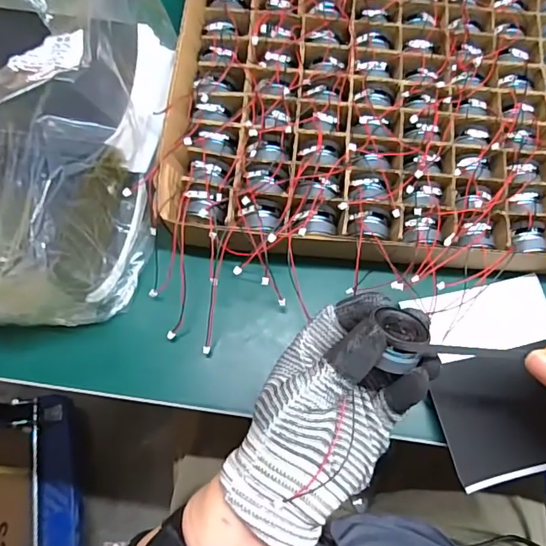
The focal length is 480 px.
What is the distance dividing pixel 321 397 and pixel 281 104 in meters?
0.24

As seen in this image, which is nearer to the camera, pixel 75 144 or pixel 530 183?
pixel 75 144

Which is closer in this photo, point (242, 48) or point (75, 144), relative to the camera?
point (75, 144)

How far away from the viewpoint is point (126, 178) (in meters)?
0.36

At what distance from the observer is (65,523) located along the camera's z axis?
87.2cm

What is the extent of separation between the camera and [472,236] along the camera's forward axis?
1.106ft

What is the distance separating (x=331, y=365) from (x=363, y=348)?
0.063 ft

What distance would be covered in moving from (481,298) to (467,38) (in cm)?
21.6

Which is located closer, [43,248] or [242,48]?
[43,248]

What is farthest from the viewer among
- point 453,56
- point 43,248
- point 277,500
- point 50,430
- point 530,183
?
point 50,430

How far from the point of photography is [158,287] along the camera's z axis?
1.215 feet

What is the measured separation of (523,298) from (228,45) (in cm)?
31.1

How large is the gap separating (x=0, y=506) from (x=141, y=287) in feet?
2.04

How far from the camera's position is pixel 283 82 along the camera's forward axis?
1.276 feet

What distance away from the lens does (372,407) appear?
27.6 cm

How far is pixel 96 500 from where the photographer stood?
95.0cm

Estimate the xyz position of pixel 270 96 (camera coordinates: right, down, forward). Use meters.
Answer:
(0.000, -0.135, 0.381)

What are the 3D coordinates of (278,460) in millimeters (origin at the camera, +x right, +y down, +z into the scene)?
(4, 97, 247)

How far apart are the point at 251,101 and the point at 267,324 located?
0.567ft

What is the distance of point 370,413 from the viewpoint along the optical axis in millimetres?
275

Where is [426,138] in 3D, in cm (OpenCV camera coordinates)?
(11.9, -10.3, 36.3)

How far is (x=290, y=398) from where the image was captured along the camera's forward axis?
0.816 ft

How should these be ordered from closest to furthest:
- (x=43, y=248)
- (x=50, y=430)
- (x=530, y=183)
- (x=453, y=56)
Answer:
(x=43, y=248) < (x=530, y=183) < (x=453, y=56) < (x=50, y=430)
